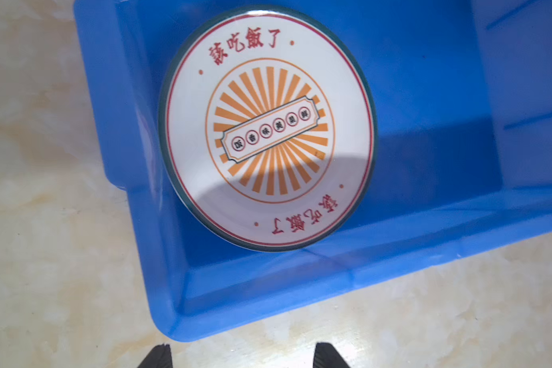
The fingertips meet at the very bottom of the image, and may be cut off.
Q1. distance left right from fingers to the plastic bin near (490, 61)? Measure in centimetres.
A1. right 26.7 cm

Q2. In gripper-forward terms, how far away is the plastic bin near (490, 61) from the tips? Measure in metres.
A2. 0.251 m

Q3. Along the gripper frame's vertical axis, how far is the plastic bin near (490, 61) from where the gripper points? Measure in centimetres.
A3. up 9.3 cm

